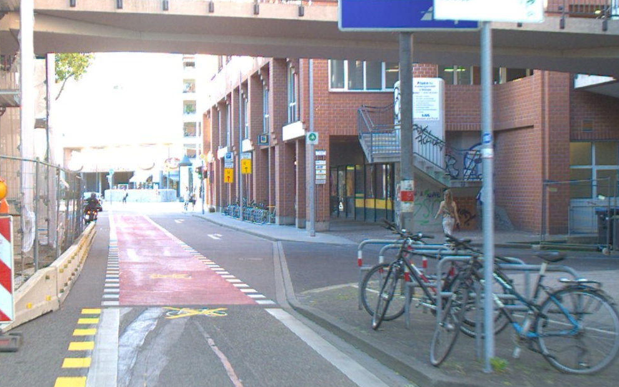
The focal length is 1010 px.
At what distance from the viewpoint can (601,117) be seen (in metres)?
34.8

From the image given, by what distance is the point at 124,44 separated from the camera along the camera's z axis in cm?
2398

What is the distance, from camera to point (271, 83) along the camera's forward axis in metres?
47.7

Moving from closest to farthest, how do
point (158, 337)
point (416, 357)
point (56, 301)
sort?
point (416, 357), point (158, 337), point (56, 301)

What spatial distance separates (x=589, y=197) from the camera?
116 feet

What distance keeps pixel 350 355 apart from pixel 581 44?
56.0 feet

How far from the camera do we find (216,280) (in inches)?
741

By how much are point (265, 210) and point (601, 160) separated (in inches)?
755

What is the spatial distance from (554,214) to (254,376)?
89.1 ft

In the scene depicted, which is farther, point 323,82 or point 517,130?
point 323,82

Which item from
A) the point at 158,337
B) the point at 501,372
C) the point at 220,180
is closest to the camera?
the point at 501,372

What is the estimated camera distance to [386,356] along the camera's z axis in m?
9.75

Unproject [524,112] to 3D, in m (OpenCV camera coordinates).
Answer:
(7.49, -2.68, 36.17)

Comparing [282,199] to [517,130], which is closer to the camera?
[517,130]

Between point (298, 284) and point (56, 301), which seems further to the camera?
point (298, 284)

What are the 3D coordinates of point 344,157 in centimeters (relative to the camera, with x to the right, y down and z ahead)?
(164, -164, 4831)

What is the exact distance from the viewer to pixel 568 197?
114 ft

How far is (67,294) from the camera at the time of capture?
544 inches

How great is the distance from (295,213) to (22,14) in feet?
95.4

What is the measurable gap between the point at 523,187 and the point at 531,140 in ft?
5.45

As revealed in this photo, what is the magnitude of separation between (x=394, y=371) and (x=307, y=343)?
70.4 inches

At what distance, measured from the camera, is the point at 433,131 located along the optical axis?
121 ft

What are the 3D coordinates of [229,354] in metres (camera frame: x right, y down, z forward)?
(-0.80, 1.53, 10.08)
